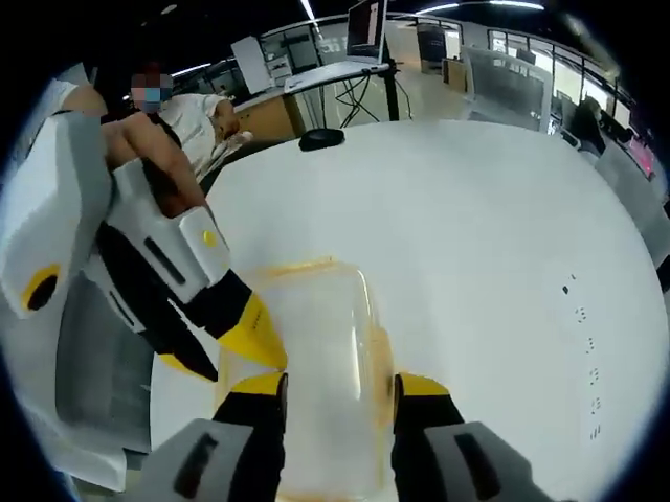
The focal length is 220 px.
How far into the scene is the black mouse seen at (318, 138), counting from the camera? Tell me briefly. Answer: Roughly 41.0 cm from the viewpoint.
I'd like to know how much farther point (253, 270) is than point (488, 294) from where the camera is. Tell me briefly. Answer: Close to 8.6 cm.
Can you measure point (410, 87) to the container seen at (314, 335)? Tell me briefly. Answer: Best guess: 279.7 cm.
i need the depth for the container seen at (314, 335)
Tell me briefly. Answer: Looks like 21.2 cm.
In this picture, how far from the camera is point (294, 109)? Tell me briefly. Answer: Maybe 136.4 cm.
What distance separates point (380, 339) from the camera? Answer in a sentence. Answer: It's about 19.5 cm away.
What's the straight distance from the black mouse seen at (318, 138) over to point (342, 142)? Tell me briefly. Answer: About 5.2 cm, straight-line.
which is deeper point (342, 142) or point (268, 342)
Tell me briefly. Answer: Point (342, 142), by depth.
